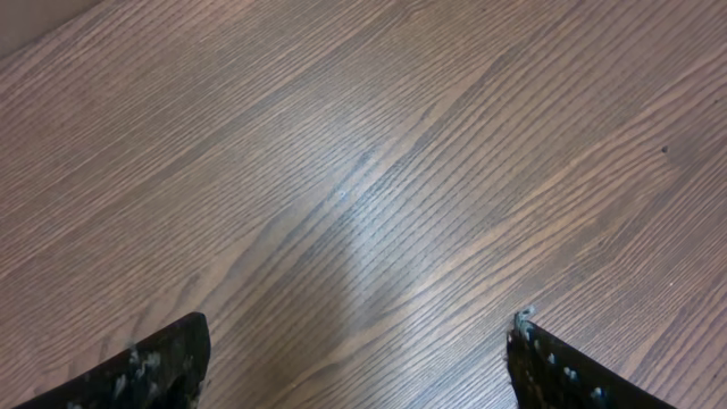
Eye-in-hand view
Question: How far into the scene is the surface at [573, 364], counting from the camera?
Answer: Somewhere near 0.069 meters.

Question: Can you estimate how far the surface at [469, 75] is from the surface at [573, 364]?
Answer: Estimated: 0.321 meters.

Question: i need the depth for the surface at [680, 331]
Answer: It's 0.326 meters away.

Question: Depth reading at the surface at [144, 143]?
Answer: It's 0.321 meters away.

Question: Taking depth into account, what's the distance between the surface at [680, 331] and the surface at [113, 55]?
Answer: My estimate is 0.567 meters.

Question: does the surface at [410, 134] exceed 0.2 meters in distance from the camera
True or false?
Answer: True

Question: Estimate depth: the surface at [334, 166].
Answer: I'd estimate 0.327 meters.

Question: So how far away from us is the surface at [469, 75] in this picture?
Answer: Maybe 0.346 meters.

